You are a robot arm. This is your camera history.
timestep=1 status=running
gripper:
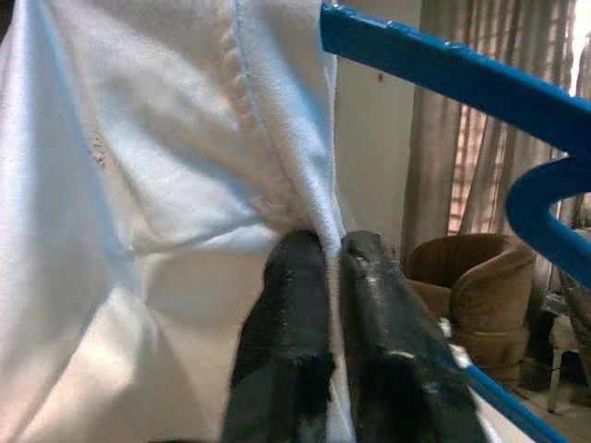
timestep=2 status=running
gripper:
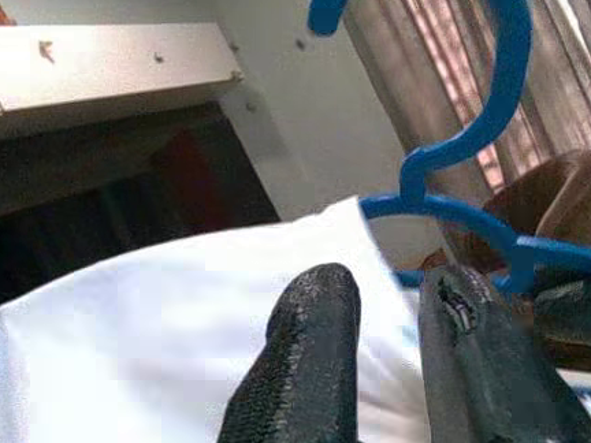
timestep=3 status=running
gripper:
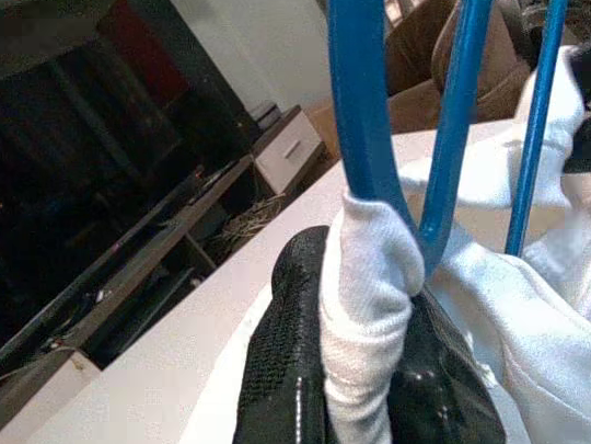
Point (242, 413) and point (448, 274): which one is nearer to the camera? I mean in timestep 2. point (242, 413)
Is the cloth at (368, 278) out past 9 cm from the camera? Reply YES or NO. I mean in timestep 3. NO
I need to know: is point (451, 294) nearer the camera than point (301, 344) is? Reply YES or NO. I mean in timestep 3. NO
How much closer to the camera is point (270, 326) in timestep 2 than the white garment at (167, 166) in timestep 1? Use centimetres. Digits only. 2.3
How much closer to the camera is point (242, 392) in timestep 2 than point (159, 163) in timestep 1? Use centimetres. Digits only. 3.3
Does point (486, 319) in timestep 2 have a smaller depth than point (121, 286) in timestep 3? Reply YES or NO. YES
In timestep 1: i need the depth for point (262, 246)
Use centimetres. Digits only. 9.3
